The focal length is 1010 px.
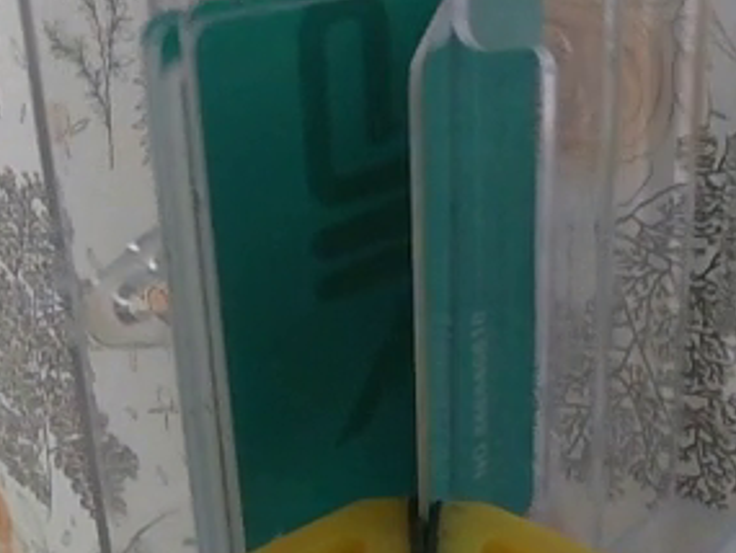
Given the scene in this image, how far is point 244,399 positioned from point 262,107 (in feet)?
0.104

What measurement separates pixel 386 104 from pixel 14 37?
0.208 m

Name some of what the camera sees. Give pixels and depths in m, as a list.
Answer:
- teal card (479,264): 0.125 m

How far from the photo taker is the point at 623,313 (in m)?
0.195

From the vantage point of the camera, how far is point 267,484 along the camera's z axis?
0.378 ft

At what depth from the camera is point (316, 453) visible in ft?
0.388

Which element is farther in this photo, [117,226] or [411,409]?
[117,226]

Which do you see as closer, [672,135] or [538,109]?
[538,109]

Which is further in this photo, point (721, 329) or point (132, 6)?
point (132, 6)

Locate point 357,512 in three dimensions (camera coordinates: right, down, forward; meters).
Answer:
(-0.001, 0.021, 0.091)

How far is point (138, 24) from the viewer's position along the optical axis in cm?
25.4

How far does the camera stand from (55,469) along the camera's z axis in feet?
1.177

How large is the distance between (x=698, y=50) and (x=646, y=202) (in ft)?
0.099

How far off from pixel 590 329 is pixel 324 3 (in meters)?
0.113

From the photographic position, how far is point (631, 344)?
196 millimetres

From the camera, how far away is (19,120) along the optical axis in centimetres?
30.1

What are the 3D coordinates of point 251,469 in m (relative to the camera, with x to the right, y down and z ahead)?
(-0.013, 0.021, 0.114)

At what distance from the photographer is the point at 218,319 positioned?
4.28 inches
